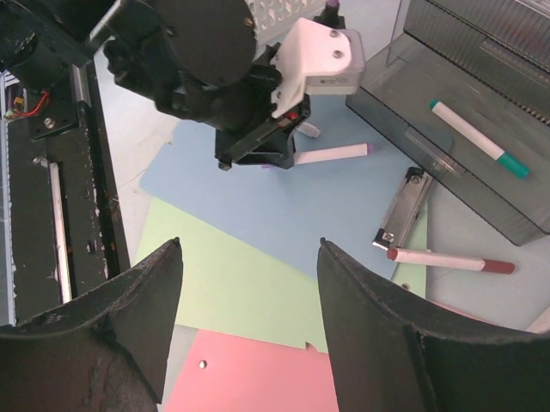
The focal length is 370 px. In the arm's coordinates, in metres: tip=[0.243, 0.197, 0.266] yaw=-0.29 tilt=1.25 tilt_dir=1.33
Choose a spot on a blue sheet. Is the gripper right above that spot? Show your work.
Blue sheet: at (278, 208)
Spot straight below the gripper: (289, 306)
Offset right in the image: about -0.008 m
Offset up in the image: about 0.106 m
Image right, in the arm's axes = (cos(yaw), sin(yaw)) = (cos(-0.29), sin(-0.29)) = (0.958, -0.286)
Image up, in the arm's axes = (-sin(yaw), cos(yaw)) = (0.286, 0.958)
Move = offset right * image right + offset up * image up = -0.008 * (0.958, -0.286) + 0.106 * (0.286, 0.958) = (0.023, 0.104) m
Target = tip + move = (0.243, 0.197) + (0.023, 0.104) = (0.266, 0.301) m
Distance to move = sqrt(0.023^2 + 0.104^2) = 0.107 m
Lined up (within 0.02 m)? 0.107 >= 0.02, so no
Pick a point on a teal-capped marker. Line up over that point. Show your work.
Teal-capped marker: at (479, 139)
Spot straight below the gripper: (289, 306)
Offset right in the image: about 0.208 m
Offset up in the image: about 0.165 m
Image right, in the arm's axes = (cos(yaw), sin(yaw)) = (cos(-0.29), sin(-0.29)) = (0.958, -0.286)
Image up, in the arm's axes = (-sin(yaw), cos(yaw)) = (0.286, 0.958)
Move = offset right * image right + offset up * image up = 0.208 * (0.958, -0.286) + 0.165 * (0.286, 0.958) = (0.246, 0.099) m
Target = tip + move = (0.243, 0.197) + (0.246, 0.099) = (0.489, 0.296) m
Distance to move = sqrt(0.246^2 + 0.099^2) = 0.265 m
Lined up before the move (within 0.02 m)? 0.265 >= 0.02, so no
